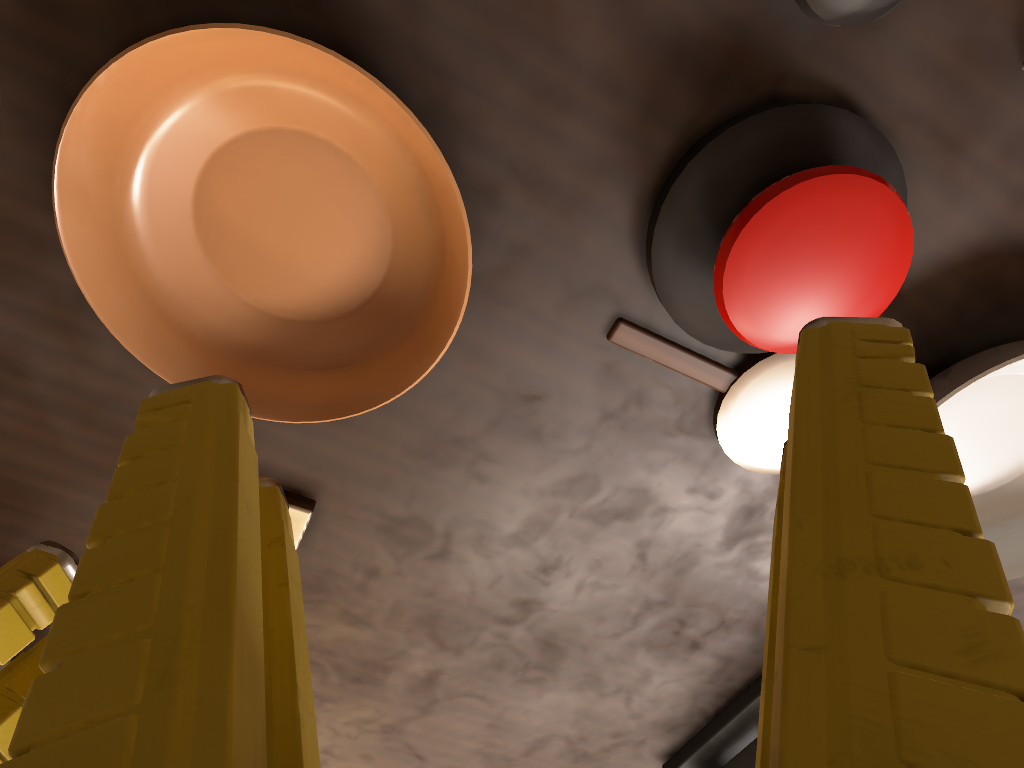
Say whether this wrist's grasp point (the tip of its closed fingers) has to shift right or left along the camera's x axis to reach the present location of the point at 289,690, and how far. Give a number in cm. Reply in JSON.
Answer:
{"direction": "left", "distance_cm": 3.9}

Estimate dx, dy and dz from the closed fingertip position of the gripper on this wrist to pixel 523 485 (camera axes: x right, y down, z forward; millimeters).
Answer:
(4, 48, 197)

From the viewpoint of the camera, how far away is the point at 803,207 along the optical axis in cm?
21.7

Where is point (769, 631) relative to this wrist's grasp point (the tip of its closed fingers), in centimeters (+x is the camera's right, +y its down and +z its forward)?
(4.1, 3.2, -4.5)

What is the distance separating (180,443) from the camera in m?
0.113

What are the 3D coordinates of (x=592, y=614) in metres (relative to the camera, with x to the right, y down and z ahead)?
(0.053, 0.152, 0.401)

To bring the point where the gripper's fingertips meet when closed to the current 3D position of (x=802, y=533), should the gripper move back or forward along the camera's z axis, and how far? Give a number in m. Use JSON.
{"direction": "back", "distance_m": 0.067}

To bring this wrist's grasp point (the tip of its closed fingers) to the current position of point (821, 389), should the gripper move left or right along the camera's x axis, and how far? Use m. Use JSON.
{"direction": "right", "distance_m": 0.052}

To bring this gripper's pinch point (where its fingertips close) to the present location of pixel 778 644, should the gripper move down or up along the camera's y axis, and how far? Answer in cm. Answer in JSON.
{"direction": "down", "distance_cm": 2.2}

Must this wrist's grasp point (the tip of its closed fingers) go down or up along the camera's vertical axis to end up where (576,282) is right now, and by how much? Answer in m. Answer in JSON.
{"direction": "up", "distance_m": 0.057}

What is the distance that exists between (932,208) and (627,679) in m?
0.351

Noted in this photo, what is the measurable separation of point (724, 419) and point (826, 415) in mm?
225

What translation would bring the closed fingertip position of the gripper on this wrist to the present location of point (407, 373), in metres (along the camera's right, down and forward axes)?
(-0.048, -0.014, 0.123)

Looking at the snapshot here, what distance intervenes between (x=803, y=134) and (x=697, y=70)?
0.160 ft

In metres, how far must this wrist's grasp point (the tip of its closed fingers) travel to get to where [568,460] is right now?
0.194

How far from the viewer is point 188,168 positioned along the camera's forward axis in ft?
0.815

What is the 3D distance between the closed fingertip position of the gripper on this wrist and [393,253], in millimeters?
152

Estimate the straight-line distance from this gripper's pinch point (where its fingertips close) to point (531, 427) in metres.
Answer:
0.178

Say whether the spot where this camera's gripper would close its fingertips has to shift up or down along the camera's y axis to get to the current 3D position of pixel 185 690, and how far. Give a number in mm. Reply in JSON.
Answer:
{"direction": "down", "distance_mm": 25}

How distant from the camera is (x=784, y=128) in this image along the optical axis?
238 millimetres
